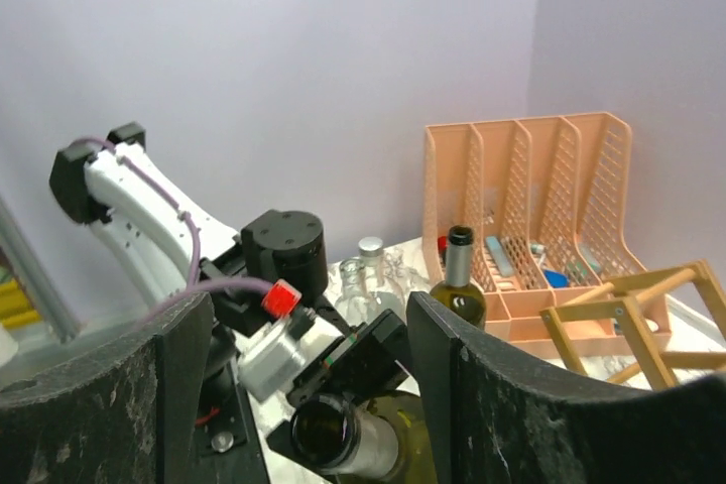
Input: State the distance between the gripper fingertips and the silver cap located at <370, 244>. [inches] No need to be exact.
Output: approximately 17 inches
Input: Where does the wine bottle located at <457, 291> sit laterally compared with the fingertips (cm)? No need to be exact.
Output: right: 16 centimetres
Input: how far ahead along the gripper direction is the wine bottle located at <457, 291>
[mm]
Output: approximately 204 millimetres
